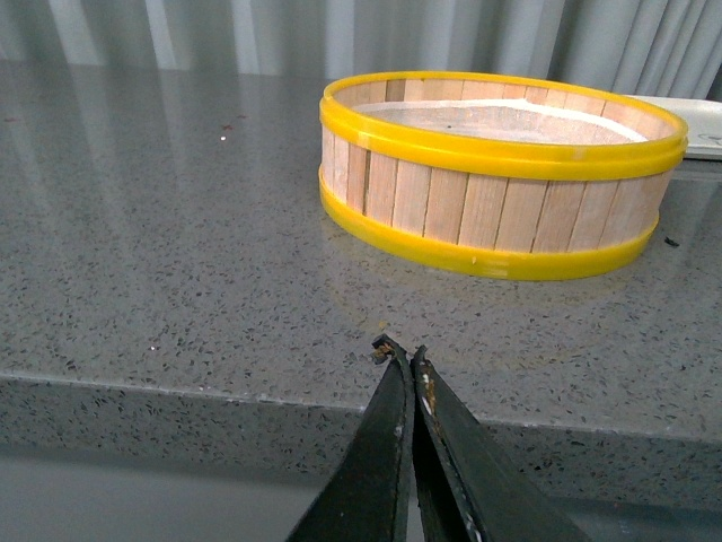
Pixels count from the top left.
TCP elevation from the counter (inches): 2
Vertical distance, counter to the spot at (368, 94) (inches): 2
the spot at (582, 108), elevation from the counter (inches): 2
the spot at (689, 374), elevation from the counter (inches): 0
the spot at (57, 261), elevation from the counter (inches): 0
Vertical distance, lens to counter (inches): 5
